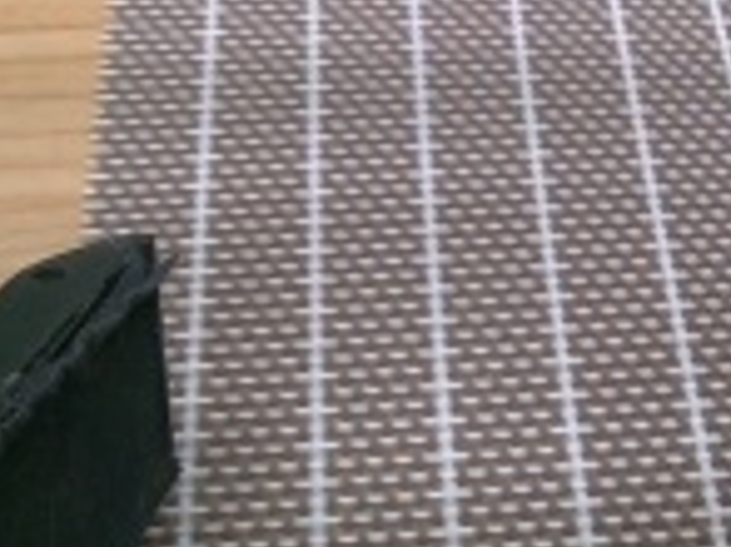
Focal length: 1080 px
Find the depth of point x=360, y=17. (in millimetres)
135 millimetres from the camera.
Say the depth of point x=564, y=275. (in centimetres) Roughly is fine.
It's 12 centimetres away.
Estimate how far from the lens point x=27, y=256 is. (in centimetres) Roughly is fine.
It's 12 centimetres away.
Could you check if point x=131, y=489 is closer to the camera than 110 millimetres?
Yes
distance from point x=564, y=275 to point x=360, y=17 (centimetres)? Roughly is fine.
Straight line: 4 centimetres.
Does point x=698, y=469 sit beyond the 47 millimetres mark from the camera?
Yes
